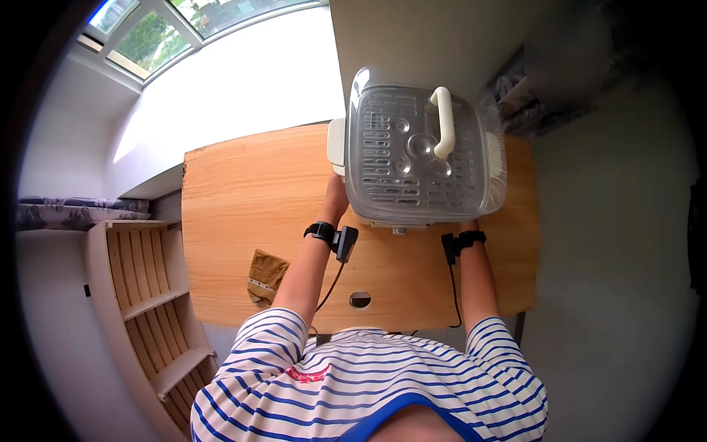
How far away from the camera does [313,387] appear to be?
18.2 cm

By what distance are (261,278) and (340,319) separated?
0.848ft

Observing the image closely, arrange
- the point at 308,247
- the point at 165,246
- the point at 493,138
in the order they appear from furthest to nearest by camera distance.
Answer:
1. the point at 165,246
2. the point at 308,247
3. the point at 493,138

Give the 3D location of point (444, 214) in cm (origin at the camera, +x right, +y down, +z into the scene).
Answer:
(12.7, -3.4, 32.9)

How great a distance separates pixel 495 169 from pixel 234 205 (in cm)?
63.8

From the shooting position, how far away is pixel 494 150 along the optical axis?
12.19 inches

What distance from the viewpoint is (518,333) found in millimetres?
1305

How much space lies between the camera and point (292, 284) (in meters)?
0.362

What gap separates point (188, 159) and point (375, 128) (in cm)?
67.1

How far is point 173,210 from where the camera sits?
47.53 inches

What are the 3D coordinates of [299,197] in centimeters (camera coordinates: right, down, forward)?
(-16.4, -10.4, 57.9)

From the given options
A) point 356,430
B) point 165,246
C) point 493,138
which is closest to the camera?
point 356,430

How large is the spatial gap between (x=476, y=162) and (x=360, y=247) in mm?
355

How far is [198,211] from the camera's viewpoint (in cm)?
58.0

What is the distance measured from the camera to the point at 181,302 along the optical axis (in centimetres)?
142.4

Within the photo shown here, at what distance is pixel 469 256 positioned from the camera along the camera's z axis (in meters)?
0.434

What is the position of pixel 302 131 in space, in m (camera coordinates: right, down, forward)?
(-0.165, -0.300, 0.577)

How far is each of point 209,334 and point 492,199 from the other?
196.3cm

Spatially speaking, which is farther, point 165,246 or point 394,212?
point 165,246

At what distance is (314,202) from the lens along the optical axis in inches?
23.08

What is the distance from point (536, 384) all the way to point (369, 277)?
480mm

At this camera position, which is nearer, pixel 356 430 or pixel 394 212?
pixel 356 430
